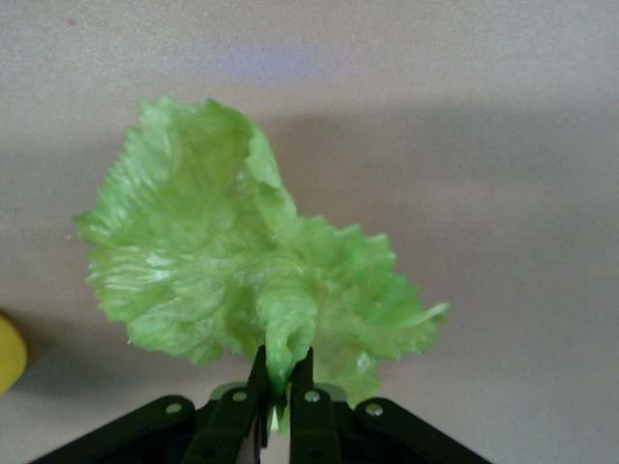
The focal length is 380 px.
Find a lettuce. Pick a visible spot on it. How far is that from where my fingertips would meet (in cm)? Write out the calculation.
Where the fingertips would meet: pixel (287, 369), depth ~ 16.4 cm
Lettuce: pixel (232, 270), depth ~ 13.8 cm
Ahead = object depth - fingertip depth = 13.8 - 16.4 = -2.6 cm
Right of the fingertips ~ -1.9 cm
Down from the fingertips ~ -4.6 cm
Total distance = sqrt(ahead**2 + right**2 + down**2) = sqrt((-2.6)**2 + (-1.9)**2 + (-4.6)**2) = 5.6 cm
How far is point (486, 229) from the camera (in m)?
0.160
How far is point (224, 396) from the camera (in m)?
0.119
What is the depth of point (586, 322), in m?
0.178
